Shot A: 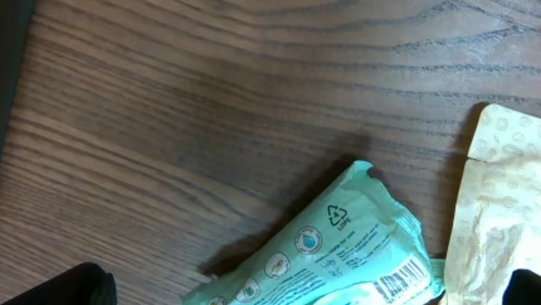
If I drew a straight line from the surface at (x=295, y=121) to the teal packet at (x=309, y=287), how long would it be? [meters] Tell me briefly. About 0.082 m apart.
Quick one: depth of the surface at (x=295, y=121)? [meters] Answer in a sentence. That's 0.208 m.
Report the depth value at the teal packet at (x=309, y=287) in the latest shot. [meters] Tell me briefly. Maybe 0.198 m.
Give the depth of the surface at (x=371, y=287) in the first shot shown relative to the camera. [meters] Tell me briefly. Maybe 0.198 m.
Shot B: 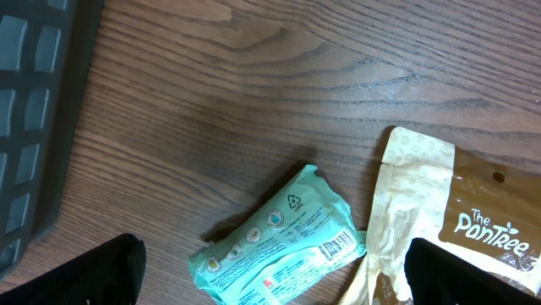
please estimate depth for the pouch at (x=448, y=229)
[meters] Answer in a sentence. It's about 0.170 m away.
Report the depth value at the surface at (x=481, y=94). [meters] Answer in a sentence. It's about 0.187 m away.
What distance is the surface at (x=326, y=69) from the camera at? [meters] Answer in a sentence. The depth is 0.194 m.
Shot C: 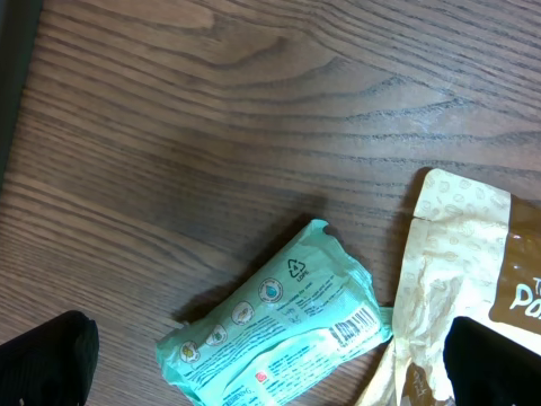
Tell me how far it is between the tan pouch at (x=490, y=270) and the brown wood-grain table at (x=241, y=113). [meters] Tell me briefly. Approximately 0.148 m.
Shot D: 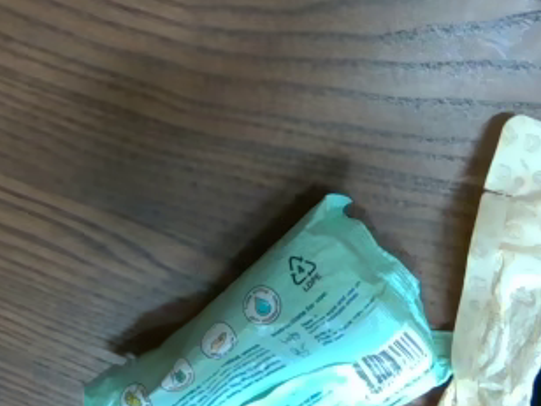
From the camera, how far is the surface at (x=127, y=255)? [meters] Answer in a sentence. It's about 0.222 m away.
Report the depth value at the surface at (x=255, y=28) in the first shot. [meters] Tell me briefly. 0.201 m.
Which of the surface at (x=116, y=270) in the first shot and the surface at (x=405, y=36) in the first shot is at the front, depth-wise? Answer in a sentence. The surface at (x=405, y=36) in the first shot is closer.
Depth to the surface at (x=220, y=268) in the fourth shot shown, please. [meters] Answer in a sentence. Its depth is about 0.220 m.
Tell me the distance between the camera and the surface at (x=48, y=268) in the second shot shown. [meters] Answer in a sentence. I'd say 0.255 m.
